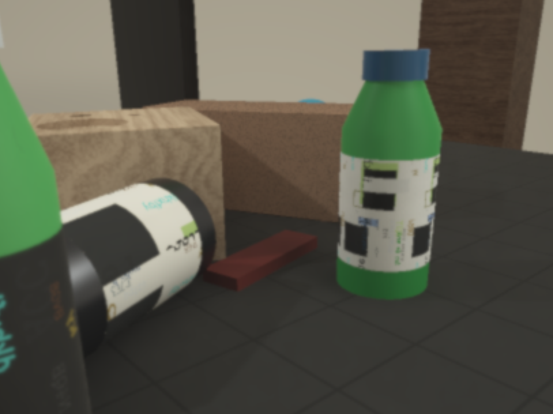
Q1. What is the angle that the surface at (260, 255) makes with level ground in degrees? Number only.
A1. 0

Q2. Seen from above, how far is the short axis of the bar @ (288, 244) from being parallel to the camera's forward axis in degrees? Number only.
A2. 55

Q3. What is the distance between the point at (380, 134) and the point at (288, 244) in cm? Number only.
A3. 10.2

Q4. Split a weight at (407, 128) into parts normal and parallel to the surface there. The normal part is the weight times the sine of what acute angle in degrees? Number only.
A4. 23

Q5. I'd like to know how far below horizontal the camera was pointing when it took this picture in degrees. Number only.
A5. 16

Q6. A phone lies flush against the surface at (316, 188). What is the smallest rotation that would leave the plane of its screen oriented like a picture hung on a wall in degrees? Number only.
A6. 0

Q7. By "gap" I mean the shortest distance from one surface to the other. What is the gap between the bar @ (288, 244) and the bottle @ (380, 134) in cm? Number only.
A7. 3.1

